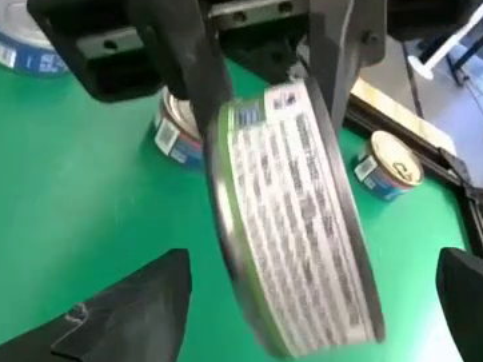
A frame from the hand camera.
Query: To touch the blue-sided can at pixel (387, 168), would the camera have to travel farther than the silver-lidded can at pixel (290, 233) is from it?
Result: yes
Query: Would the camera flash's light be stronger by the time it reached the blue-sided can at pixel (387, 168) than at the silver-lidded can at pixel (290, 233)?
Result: no
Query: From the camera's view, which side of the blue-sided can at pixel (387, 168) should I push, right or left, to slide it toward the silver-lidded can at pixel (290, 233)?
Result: right
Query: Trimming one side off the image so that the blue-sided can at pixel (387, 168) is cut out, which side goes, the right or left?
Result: right
